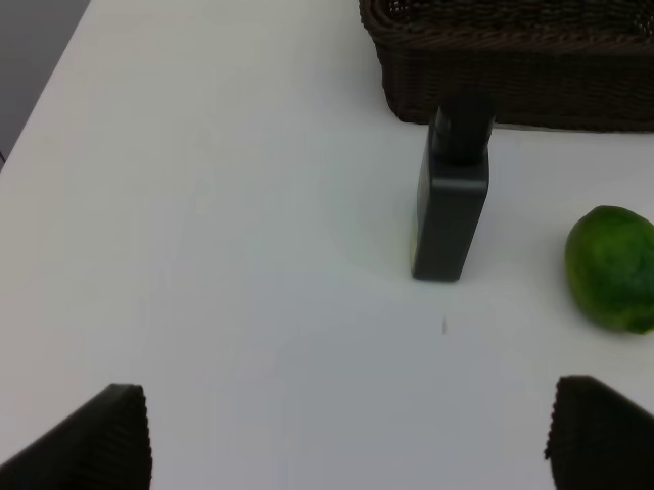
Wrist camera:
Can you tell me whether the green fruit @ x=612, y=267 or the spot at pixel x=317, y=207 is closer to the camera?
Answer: The green fruit @ x=612, y=267
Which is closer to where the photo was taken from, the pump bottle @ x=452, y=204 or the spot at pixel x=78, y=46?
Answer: The pump bottle @ x=452, y=204
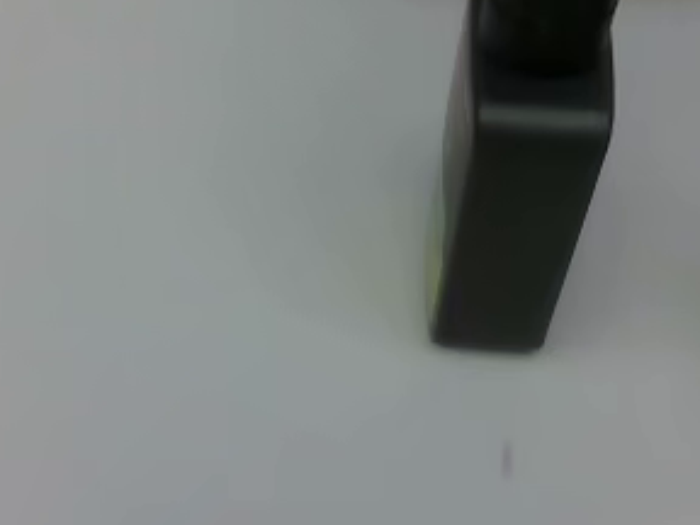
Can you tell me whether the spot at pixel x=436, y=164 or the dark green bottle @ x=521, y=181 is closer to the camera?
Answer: The dark green bottle @ x=521, y=181
